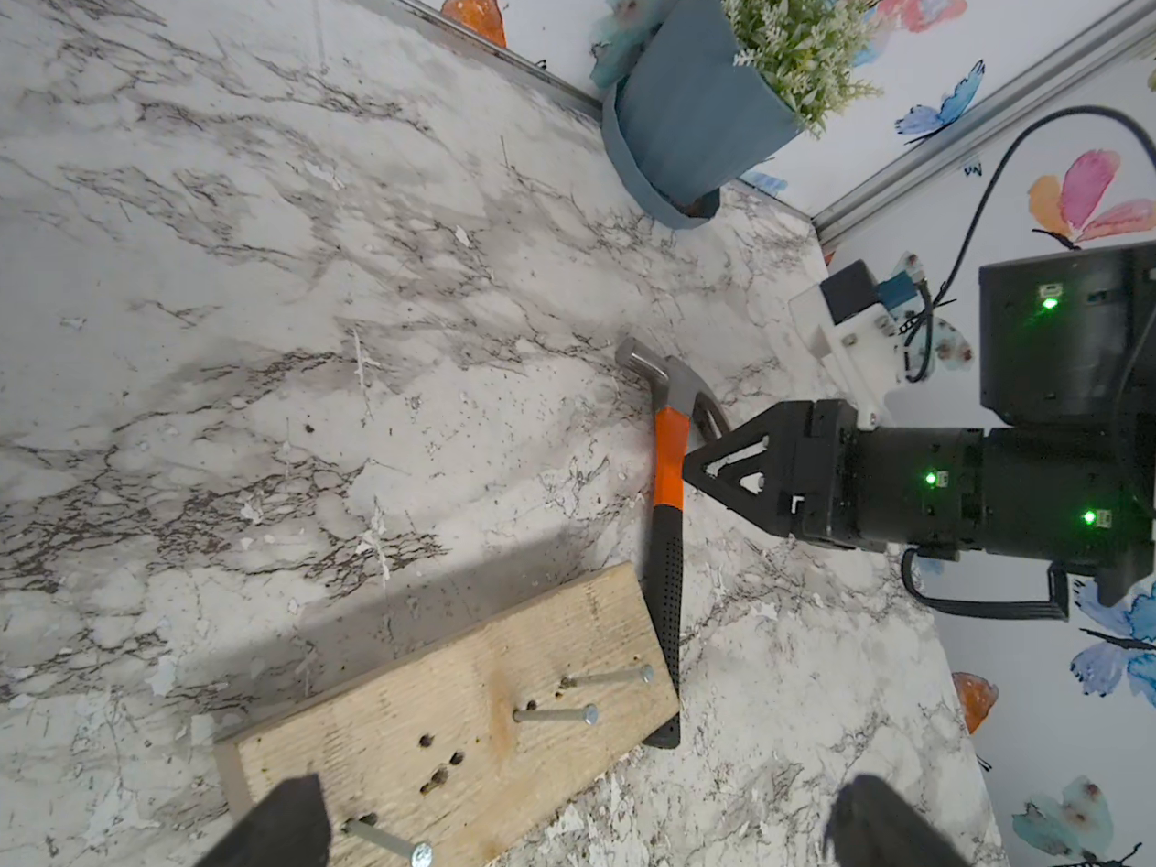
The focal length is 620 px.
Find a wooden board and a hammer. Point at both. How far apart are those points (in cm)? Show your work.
Wooden board: at (448, 691), depth ≈ 25.4 cm
Hammer: at (686, 406), depth ≈ 44.7 cm
Offset across the image ≈ 18.2 cm
Depth offset = 44.7 - 25.4 = 19.3 cm
Straight-line distance = sqrt(offset across the image^2 + depth offset^2) = sqrt(18.2^2 + 19.3^2) = 26.5 cm
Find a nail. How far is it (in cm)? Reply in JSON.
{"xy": [417, 851], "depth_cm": 18.3}
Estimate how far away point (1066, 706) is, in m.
0.616
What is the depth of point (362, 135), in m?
0.357
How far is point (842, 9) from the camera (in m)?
0.411
